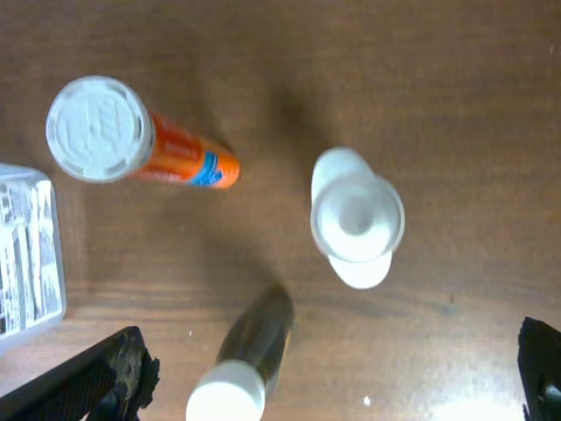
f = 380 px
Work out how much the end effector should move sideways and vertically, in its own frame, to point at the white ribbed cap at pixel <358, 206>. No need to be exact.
Go 1 centimetre right and 2 centimetres up.

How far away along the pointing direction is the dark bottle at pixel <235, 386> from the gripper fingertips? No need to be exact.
4 centimetres ahead.

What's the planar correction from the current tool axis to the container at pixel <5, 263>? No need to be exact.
The gripper should go 18 centimetres left and 4 centimetres down.

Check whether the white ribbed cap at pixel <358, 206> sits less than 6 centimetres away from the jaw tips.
Yes

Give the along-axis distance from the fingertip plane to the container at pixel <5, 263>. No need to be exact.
About 11 centimetres.

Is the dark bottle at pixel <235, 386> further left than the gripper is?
Yes

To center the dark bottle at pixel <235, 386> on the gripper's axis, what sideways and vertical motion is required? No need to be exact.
It's 3 centimetres left and 6 centimetres down.

